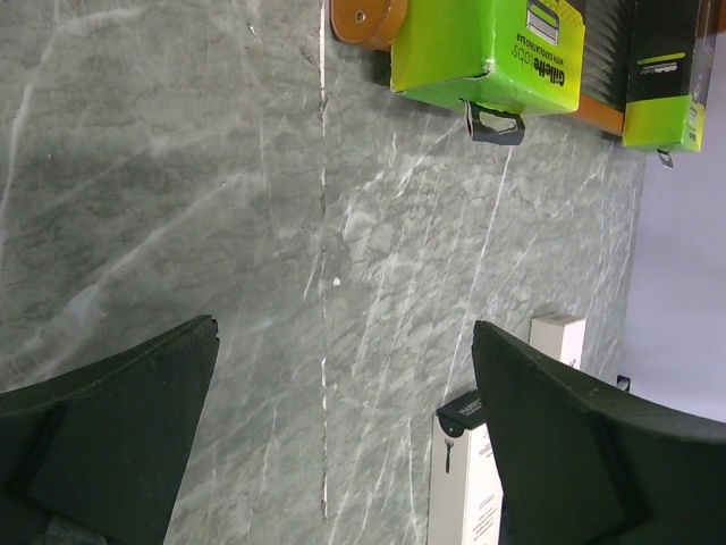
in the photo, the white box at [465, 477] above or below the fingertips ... Below.
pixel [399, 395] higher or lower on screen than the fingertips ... Lower.
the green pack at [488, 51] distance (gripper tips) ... 12.5 cm.
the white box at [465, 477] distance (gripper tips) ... 22.6 cm.
